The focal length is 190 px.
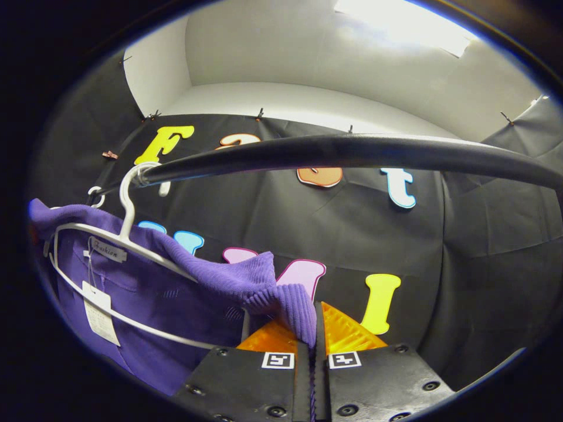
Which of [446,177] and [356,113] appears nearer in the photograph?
[446,177]

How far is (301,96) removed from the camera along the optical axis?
160.5 centimetres

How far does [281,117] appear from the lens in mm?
937

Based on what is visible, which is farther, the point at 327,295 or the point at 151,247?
the point at 327,295

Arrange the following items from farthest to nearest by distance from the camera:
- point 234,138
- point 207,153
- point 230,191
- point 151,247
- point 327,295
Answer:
1. point 234,138
2. point 230,191
3. point 327,295
4. point 151,247
5. point 207,153

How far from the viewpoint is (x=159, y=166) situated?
13.1 centimetres

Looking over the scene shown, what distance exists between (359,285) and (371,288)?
48 mm

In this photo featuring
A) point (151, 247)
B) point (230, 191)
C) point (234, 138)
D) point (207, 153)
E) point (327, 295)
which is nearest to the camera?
point (207, 153)

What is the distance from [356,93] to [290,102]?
82.9 cm

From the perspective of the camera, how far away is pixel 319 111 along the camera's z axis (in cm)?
147.8

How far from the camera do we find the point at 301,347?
0.07m

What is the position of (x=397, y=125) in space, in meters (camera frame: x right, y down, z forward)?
(1.123, -1.000, 1.442)

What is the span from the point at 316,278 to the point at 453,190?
3.032 feet

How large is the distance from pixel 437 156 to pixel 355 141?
3.8 centimetres

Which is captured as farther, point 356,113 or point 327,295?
point 356,113

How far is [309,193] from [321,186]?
0.06 meters

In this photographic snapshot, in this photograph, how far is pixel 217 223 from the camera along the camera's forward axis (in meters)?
0.63

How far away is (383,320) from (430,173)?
0.91 m

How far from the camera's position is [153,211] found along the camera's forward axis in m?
0.63

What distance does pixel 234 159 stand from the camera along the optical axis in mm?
95

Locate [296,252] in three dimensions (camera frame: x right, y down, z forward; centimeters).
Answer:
(4.7, 15.3, 59.8)

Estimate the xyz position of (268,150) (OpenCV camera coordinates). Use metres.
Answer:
(-0.007, -0.032, 0.085)

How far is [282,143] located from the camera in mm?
83
